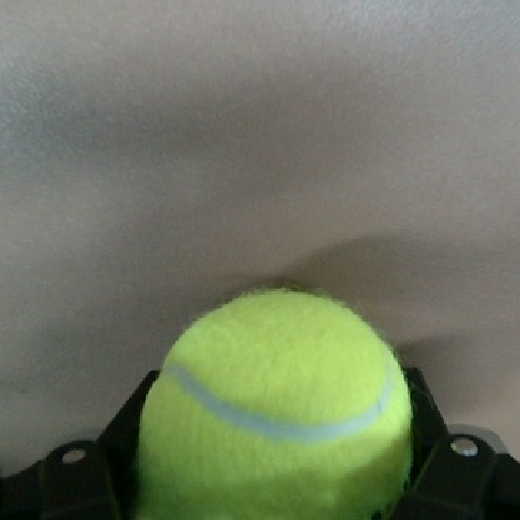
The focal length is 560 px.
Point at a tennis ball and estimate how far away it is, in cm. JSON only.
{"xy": [275, 421], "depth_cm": 11.1}
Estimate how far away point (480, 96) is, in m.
0.148
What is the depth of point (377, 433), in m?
0.115
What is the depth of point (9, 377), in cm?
17.2
